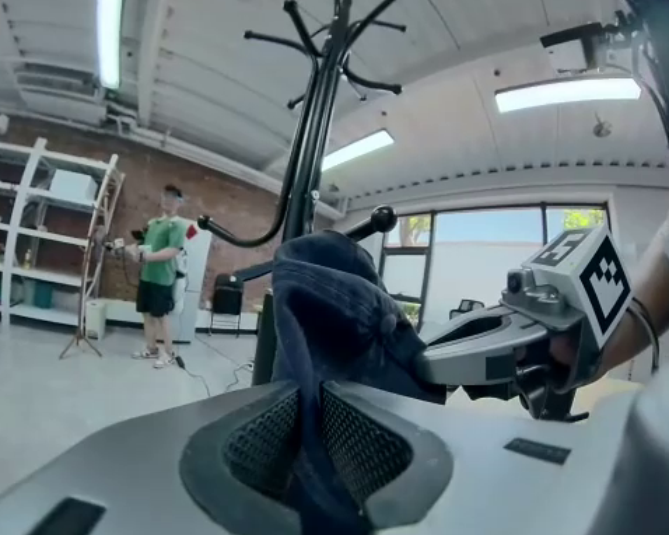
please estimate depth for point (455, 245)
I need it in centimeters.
roughly 311.7 cm
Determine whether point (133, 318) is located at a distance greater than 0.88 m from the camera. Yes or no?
yes
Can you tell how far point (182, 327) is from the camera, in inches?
roughly 81.9 in
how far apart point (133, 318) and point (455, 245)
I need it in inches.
roughly 187.2 in
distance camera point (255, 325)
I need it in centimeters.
roughly 329.2 cm
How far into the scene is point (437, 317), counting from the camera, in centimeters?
roughly 309.7 cm
